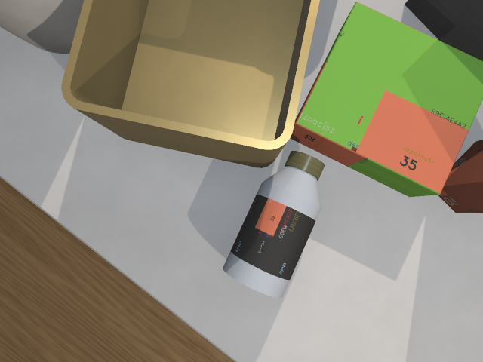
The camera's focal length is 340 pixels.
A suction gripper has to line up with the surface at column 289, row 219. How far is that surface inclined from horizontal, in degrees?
about 7°

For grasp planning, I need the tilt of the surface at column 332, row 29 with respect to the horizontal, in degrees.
about 0°

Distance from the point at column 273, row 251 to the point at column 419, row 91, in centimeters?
about 17 centimeters

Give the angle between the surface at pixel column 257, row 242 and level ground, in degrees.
about 25°

